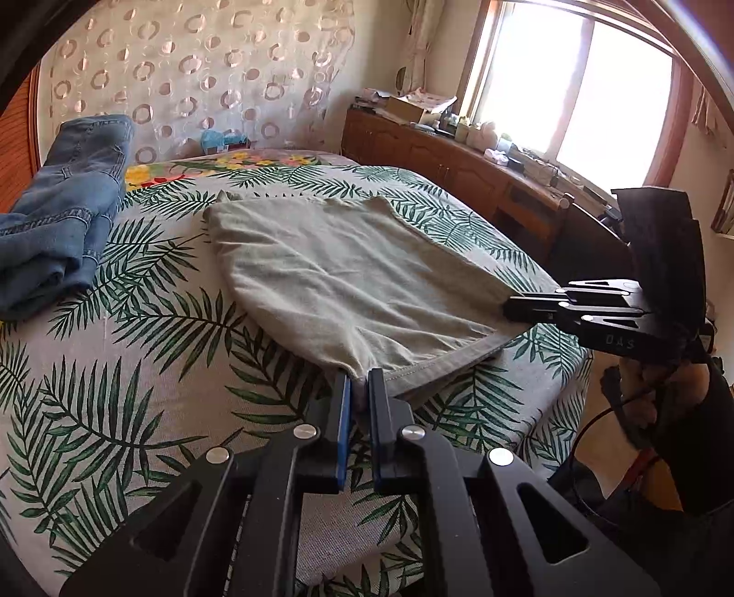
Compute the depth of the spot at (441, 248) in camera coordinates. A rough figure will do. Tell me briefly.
26cm, roughly.
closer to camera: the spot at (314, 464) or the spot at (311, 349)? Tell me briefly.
The spot at (314, 464), by the look of it.
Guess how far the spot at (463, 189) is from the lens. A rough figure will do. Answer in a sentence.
Its depth is about 136cm.
